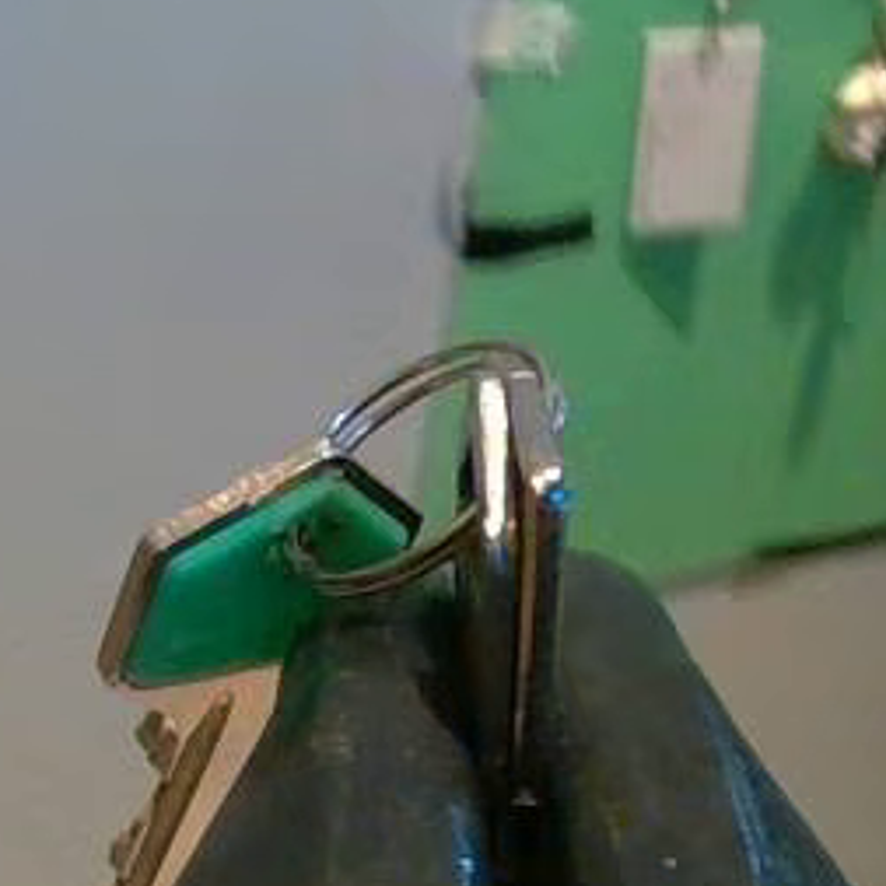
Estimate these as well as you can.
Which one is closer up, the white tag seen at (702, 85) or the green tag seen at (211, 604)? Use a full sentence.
Depth-wise, of the white tag seen at (702, 85) and the green tag seen at (211, 604), the nearer is the green tag.
